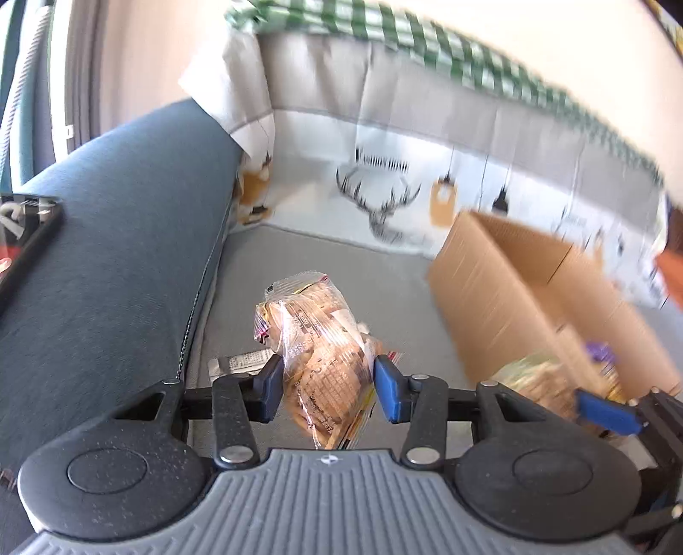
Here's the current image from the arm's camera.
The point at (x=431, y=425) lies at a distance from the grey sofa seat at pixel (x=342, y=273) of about 37.8 cm.
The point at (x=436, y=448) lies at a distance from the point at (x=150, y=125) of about 41.4 cm.
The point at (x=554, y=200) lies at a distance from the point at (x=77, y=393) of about 98.0 cm.
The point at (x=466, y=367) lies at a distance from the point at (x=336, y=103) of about 50.8 cm.
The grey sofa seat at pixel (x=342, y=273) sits 44.6 cm from the camera.
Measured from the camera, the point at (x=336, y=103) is 53.4 cm away.
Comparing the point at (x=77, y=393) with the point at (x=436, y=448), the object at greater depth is the point at (x=77, y=393).
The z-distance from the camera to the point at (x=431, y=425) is 7.2 cm.
